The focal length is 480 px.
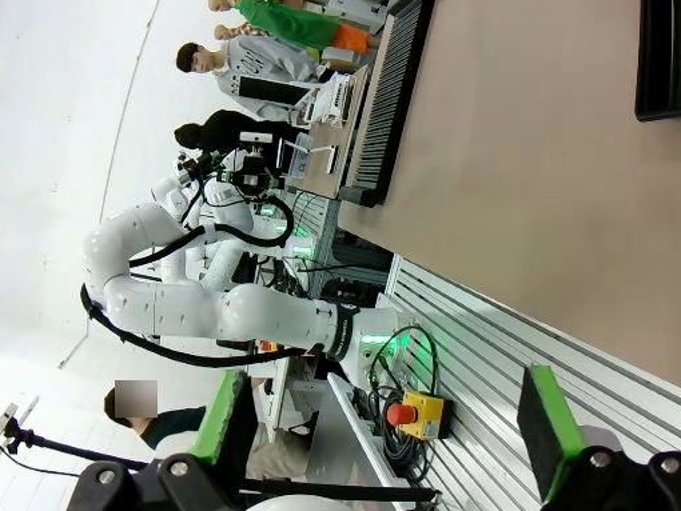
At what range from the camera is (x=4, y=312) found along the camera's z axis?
4.739 meters

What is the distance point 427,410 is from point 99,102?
5.147 m

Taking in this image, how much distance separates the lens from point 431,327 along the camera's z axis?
3.075ft

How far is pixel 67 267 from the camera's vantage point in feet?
16.174

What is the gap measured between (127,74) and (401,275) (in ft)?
15.667

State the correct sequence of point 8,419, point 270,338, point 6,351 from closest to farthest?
point 8,419, point 270,338, point 6,351

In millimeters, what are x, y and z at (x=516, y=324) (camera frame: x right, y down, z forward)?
(263, 106, 686)

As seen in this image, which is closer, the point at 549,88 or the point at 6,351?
the point at 549,88

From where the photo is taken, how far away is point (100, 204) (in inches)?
193.39

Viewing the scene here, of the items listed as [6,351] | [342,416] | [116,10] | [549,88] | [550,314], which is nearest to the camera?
[550,314]

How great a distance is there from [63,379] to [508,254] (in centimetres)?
468.8

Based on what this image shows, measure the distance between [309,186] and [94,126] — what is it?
11.397ft

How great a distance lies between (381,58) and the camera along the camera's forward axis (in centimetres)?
110.4

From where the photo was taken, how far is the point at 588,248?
37.7 centimetres

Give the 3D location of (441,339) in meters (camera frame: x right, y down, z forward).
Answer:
(0.192, 0.162, 0.898)

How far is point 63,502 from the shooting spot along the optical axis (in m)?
2.575

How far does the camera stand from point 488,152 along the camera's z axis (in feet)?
1.888

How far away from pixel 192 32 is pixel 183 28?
0.118 m

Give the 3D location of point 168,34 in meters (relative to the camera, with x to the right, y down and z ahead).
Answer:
(-1.929, -2.420, 4.699)

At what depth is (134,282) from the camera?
94.7cm

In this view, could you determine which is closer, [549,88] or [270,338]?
[549,88]

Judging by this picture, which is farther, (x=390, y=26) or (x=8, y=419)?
(x=390, y=26)

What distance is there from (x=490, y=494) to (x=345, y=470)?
50.6 centimetres
